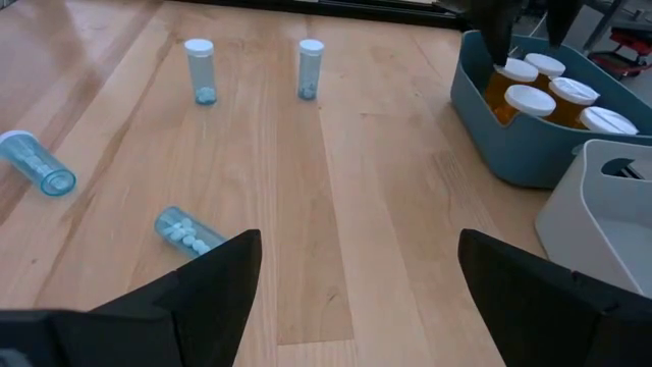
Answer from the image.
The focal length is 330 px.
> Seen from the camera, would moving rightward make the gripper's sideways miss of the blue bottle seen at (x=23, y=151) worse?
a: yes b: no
a
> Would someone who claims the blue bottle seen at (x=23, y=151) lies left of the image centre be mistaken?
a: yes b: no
b
